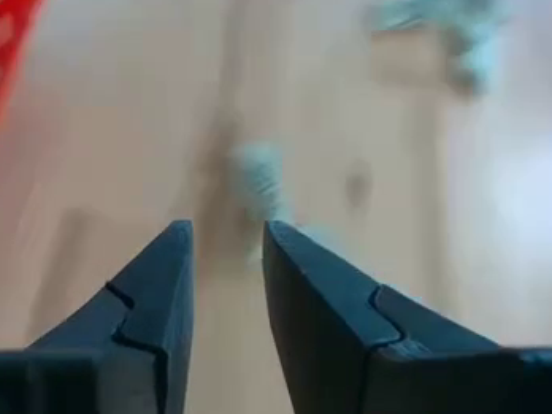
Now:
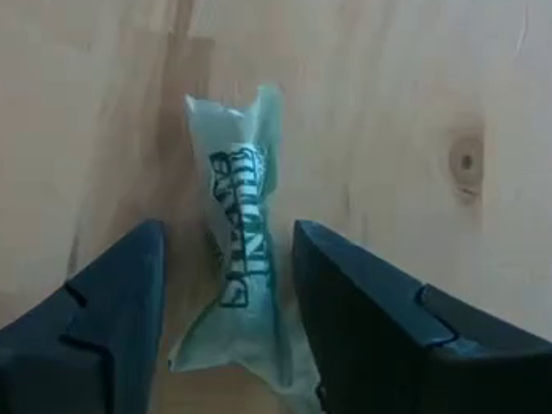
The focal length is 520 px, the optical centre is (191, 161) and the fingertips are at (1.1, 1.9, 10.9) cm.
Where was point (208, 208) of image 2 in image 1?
[247, 192]
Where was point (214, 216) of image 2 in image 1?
[252, 195]
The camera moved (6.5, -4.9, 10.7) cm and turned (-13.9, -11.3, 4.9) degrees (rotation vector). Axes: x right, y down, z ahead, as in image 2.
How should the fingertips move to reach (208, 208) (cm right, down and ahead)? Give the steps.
In image 1: (247, 192)
Lens distortion: small
With the camera's turn undone = (247, 192) rotated by (13.9, 11.3, -4.9) degrees = (354, 53)
Shift in y = 53 − 208 = -155 px
Pixels from centre = 53 − 161 = -108 px
Depth = (focal length × move down − pixels from centre × move ahead) / shift = (520 × (-4.9) − (-108) × 10.7) / (-155) = (-2548 − (-1155.6)) / (-155) = -1392.4 / (-155) = 9.0 cm
Right of the camera = (x − centre x) × depth / focal length = (208 − 191) × 9.0 / 520 = 0.3 cm
Down from the camera = (y − centre y) × depth / focal length = (208 − 161) × 9.0 / 520 = 0.8 cm
From the fingertips = (right, down, depth) − fingertips = (0.3, 0.8, 9.0) − (1.1, 1.9, 10.9) = (-0.8, -1.1, -1.9) cm
Between the fingers? maybe
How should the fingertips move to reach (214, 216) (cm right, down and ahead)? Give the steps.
In image 1: (252, 195)
Lens distortion: small
With the camera's turn undone = (252, 195) rotated by (13.9, 11.3, -4.9) degrees = (359, 56)
Shift in y = 56 − 216 = -160 px
Pixels from centre = 56 − 161 = -105 px
Depth = (focal length × move down − pixels from centre × move ahead) / shift = (520 × (-4.9) − (-105) × 10.7) / (-160) = (-2548 − (-1123.5)) / (-160) = -1424.5 / (-160) = 8.9 cm
Right of the camera = (x − centre x) × depth / focal length = (214 − 191) × 8.9 / 520 = 0.4 cm
Down from the camera = (y − centre y) × depth / focal length = (216 − 161) × 8.9 / 520 = 0.9 cm
From the fingertips = (right, down, depth) − fingertips = (0.4, 0.9, 8.9) − (1.1, 1.9, 10.9) = (-0.7, -1.0, -2.0) cm
Between the fingers? maybe
